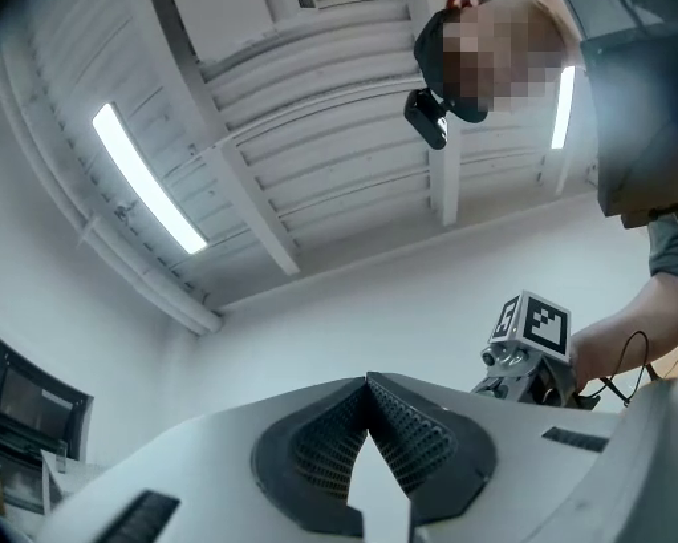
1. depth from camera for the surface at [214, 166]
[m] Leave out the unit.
1.230
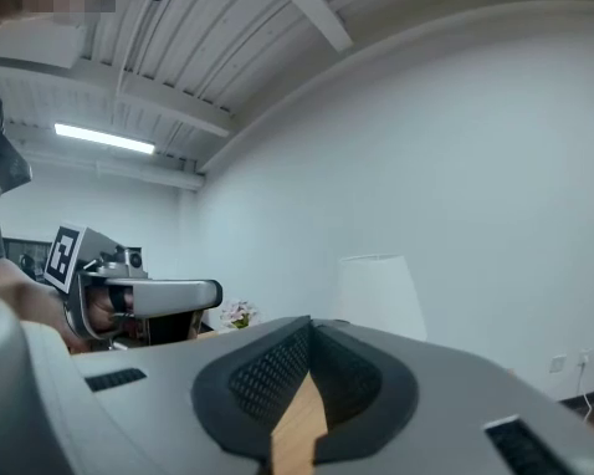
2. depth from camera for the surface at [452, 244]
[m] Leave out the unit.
0.813
